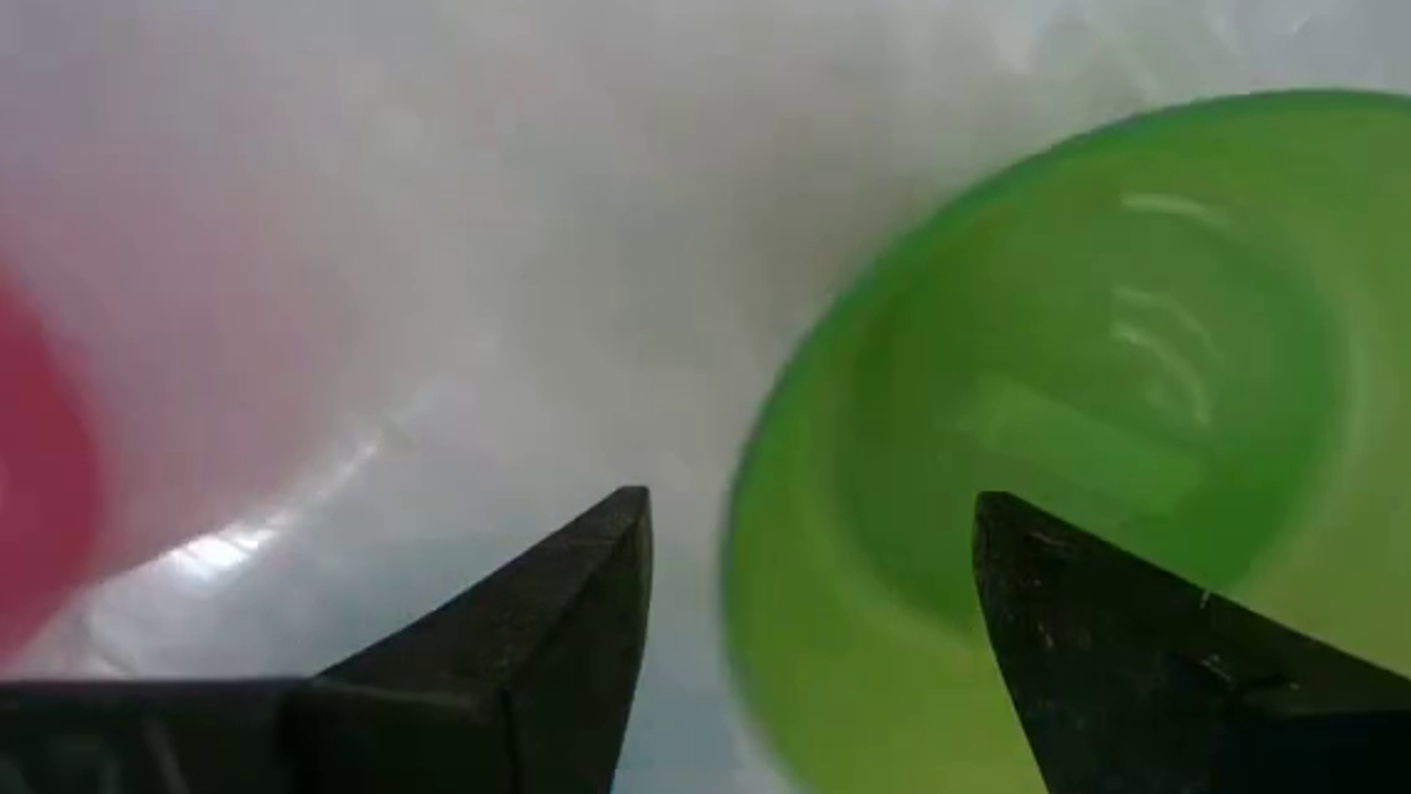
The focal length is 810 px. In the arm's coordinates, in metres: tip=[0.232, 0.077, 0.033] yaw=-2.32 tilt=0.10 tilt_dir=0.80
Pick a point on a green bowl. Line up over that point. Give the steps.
Green bowl: pixel (1104, 408)
Going straight down, the gripper lands at: (822, 401)
Gap right in the image: about 0.052 m
Gap up in the image: about 0.000 m
Image right, in the arm's axes = (cos(yaw), sin(yaw)) = (cos(-2.32), sin(-2.32)) = (-0.681, -0.732)
Image up, in the arm's axes = (-sin(yaw), cos(yaw)) = (0.732, -0.681)
Move = gap right * image right + gap up * image up = 0.052 * (-0.681, -0.732) + 0.000 * (0.732, -0.681) = (-0.035, -0.038) m
Goal = tip + move = (0.232, 0.077) + (-0.035, -0.038) = (0.197, 0.039) m
Length of the move = sqrt((-0.035)^2 + (-0.038)^2) = 0.052 m
Lined up to begin with (within 0.02 m)? 0.052 >= 0.02, so no
